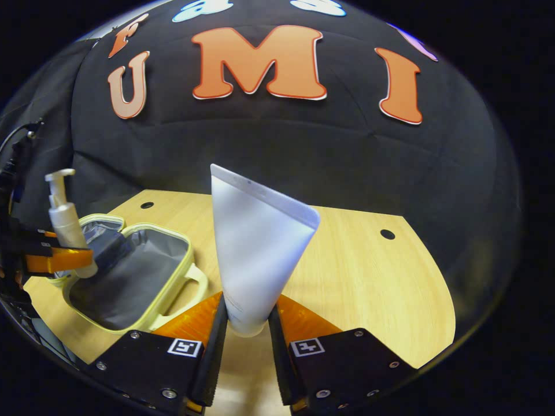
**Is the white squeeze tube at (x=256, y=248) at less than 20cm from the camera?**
Yep

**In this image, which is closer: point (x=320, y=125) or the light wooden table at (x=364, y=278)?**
The light wooden table at (x=364, y=278)

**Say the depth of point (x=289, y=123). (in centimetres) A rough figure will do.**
44cm

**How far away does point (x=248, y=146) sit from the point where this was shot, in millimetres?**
489mm

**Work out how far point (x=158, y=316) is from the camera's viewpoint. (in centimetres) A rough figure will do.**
18cm

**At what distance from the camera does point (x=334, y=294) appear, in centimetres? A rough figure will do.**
32cm

